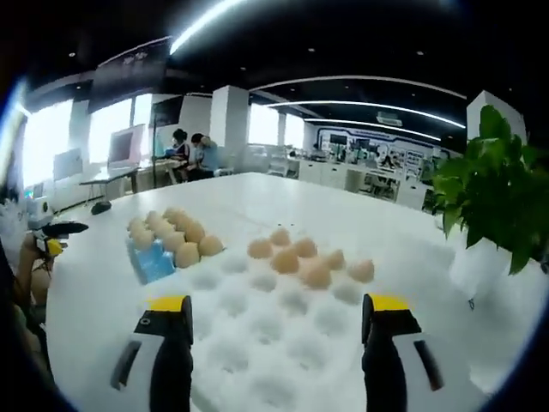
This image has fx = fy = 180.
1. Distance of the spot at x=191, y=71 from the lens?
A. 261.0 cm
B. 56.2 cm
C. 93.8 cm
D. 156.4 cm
A. 261.0 cm
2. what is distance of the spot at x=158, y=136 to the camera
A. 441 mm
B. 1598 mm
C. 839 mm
B. 1598 mm
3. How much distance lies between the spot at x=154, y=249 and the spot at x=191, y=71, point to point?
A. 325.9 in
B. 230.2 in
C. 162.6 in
C. 162.6 in
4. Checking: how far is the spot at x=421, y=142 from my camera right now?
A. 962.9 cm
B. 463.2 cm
B. 463.2 cm
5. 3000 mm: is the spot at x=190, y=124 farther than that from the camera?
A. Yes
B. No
A. Yes
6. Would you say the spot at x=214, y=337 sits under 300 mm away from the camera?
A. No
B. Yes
B. Yes
